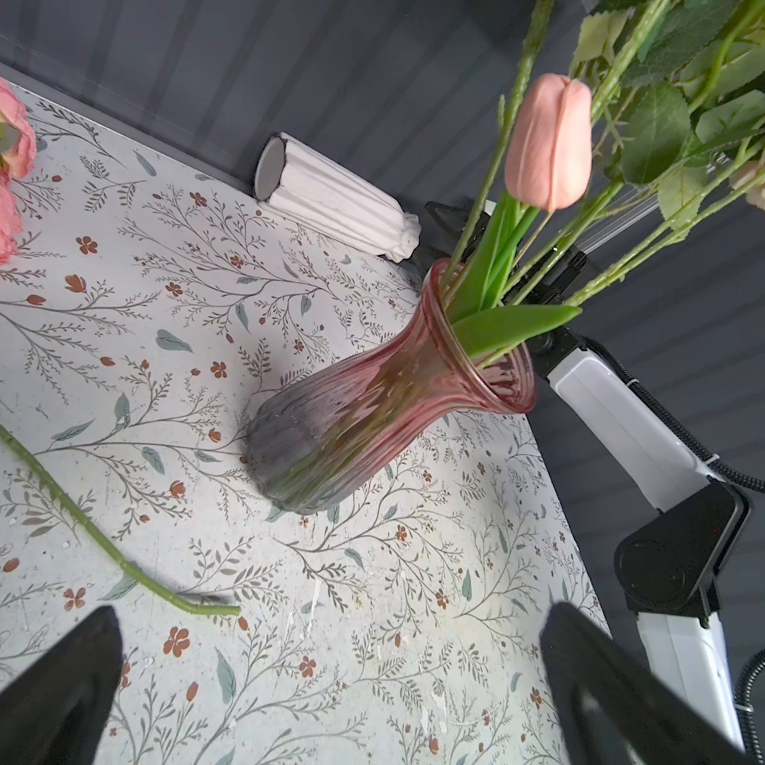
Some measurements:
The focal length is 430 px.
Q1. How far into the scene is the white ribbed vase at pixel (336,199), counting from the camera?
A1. 53.3 cm.

